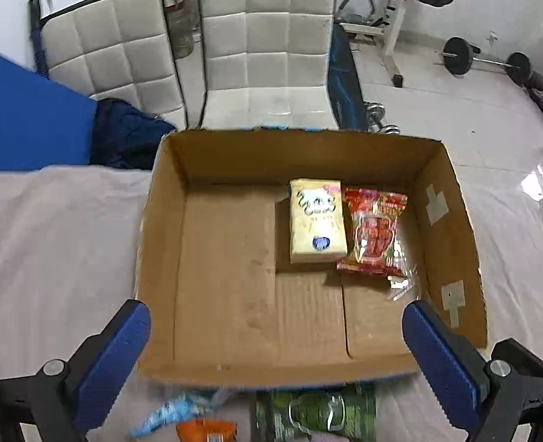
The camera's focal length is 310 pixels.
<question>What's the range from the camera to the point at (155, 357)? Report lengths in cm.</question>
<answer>27.6</answer>
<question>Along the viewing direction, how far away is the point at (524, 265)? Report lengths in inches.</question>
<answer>15.4</answer>
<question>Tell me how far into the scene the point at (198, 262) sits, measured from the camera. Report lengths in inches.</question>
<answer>14.8</answer>
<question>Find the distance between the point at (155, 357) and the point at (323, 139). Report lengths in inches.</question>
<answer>11.8</answer>
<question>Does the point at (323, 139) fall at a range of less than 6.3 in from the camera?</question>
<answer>No.</answer>
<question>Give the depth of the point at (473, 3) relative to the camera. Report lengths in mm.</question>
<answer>1526</answer>
